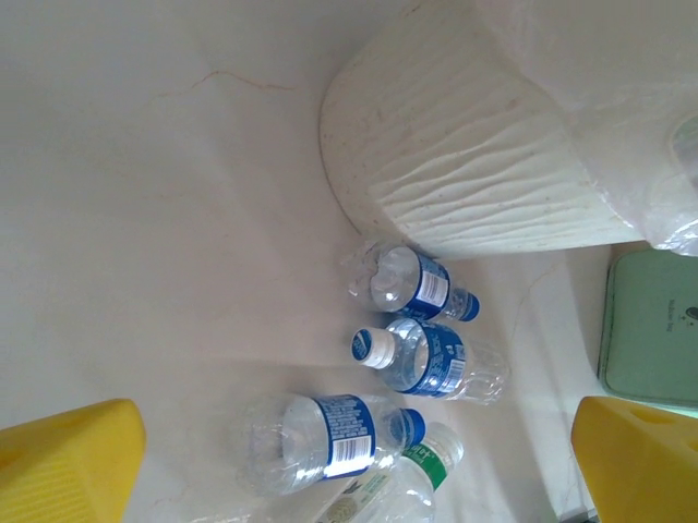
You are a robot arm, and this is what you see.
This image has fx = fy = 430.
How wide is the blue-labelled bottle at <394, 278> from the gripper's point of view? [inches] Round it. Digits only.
2
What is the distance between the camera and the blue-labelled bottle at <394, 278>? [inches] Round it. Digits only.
13
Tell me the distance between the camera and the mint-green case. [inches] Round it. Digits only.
23
